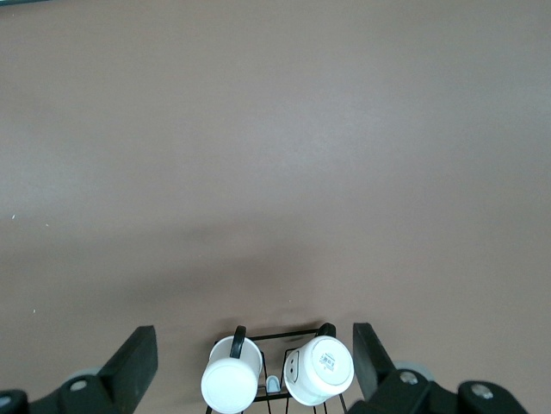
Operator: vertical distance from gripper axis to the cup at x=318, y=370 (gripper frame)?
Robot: Moving 8.7 inches down aligns it.
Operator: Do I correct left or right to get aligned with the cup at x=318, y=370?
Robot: Right, judging by the image.
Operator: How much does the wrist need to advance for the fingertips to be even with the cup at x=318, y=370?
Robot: About 12.2 inches, forward only.
